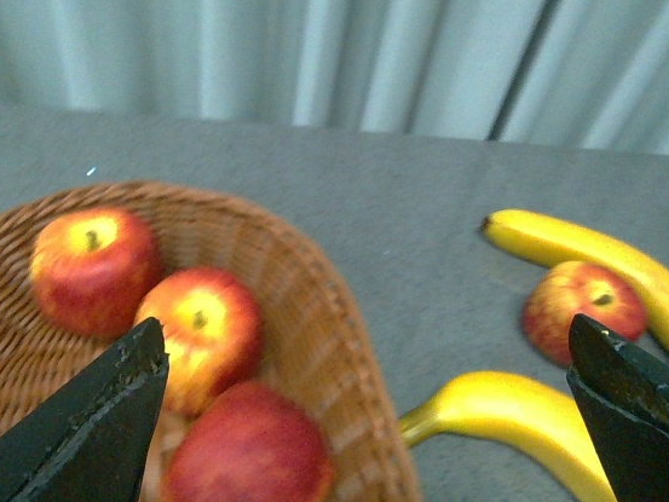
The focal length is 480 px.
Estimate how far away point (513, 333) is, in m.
0.359
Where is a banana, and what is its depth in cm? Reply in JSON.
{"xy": [509, 408], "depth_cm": 27.3}
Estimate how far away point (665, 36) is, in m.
0.543
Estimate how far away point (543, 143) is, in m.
0.627
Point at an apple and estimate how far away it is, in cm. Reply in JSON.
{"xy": [94, 263], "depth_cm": 24.6}
